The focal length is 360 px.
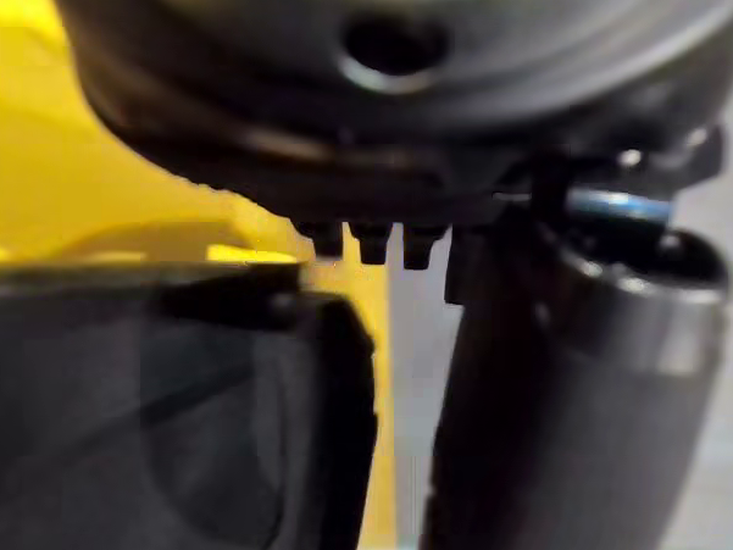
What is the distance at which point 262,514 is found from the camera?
0.105m

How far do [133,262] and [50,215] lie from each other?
2.3 centimetres

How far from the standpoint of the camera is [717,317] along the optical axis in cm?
4.2

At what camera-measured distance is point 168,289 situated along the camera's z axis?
0.075m

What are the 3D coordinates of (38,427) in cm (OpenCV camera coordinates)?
(-6.0, 2.8, 6.8)

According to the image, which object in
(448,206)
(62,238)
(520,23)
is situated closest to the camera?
(520,23)

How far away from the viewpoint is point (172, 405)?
0.262 feet

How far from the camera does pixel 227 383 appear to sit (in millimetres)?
89

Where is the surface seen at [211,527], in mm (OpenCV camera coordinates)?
(-39, 64, 91)

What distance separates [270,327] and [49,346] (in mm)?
43

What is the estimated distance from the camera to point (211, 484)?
3.55 inches

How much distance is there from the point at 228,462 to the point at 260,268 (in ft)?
0.168

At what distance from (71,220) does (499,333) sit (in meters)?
0.107

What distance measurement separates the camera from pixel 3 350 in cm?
6.6

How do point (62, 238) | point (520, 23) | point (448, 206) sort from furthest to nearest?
point (62, 238)
point (448, 206)
point (520, 23)

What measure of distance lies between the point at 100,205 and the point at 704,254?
0.436 ft

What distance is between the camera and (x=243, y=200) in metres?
0.161

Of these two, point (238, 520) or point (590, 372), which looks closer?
point (590, 372)

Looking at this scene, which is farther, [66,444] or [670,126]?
[66,444]

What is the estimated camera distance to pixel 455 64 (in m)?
0.042

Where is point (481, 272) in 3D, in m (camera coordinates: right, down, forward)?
(0.019, 0.000, 0.059)

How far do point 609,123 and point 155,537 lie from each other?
0.115m
